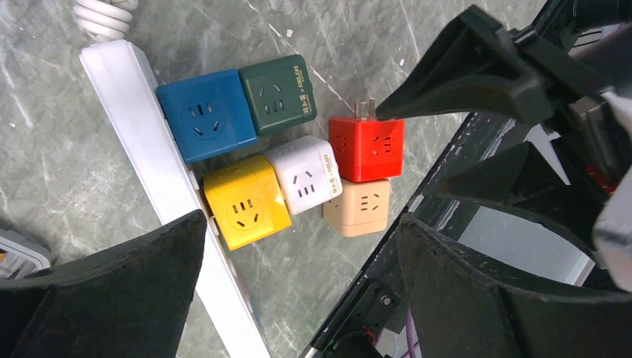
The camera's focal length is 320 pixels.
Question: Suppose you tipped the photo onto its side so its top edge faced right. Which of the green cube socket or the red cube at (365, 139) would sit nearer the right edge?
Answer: the green cube socket

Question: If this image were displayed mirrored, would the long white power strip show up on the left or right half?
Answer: right

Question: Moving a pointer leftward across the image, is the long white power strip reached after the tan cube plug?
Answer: yes

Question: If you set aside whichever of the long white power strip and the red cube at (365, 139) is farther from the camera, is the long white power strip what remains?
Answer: yes

